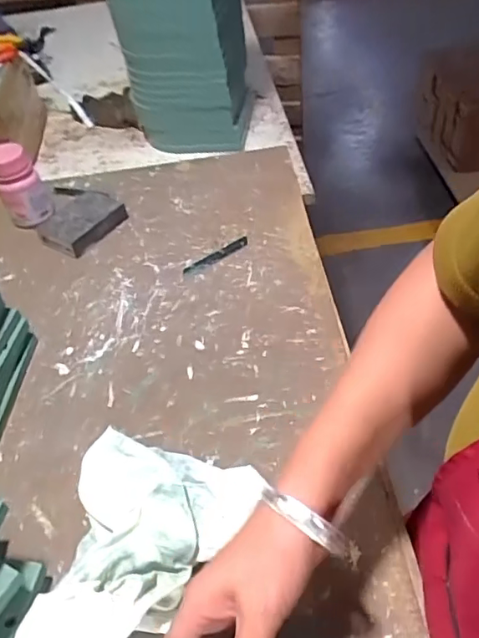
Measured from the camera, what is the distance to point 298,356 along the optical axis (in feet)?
1.80

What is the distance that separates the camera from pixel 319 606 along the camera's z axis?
372 mm

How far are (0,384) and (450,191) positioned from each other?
85.54 inches

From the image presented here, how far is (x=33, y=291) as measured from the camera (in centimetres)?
68.3

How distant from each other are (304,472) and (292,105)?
163.1 centimetres

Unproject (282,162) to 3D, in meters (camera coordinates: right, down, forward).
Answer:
(0.068, -0.238, 0.820)

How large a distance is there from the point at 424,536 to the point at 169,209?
1.839ft

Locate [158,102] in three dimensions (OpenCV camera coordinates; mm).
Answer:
(-125, -336, 853)

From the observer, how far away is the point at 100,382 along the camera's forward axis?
21.99 inches

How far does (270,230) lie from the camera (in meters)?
0.70

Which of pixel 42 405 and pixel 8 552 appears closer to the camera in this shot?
pixel 8 552

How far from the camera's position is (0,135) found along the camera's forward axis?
839 millimetres

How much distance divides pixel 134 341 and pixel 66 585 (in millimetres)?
270

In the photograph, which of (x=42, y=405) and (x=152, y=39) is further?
(x=152, y=39)

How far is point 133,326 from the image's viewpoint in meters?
0.61

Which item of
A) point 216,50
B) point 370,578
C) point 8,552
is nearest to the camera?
point 370,578

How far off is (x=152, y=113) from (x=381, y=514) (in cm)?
71.9

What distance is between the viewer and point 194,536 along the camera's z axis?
399mm

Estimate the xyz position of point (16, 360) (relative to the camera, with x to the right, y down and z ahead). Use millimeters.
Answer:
(-237, 45, 575)

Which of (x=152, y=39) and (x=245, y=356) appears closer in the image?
(x=245, y=356)

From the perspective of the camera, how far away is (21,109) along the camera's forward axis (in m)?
0.95

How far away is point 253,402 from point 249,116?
60.8 centimetres

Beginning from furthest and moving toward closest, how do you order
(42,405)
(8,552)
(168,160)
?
(168,160) → (42,405) → (8,552)
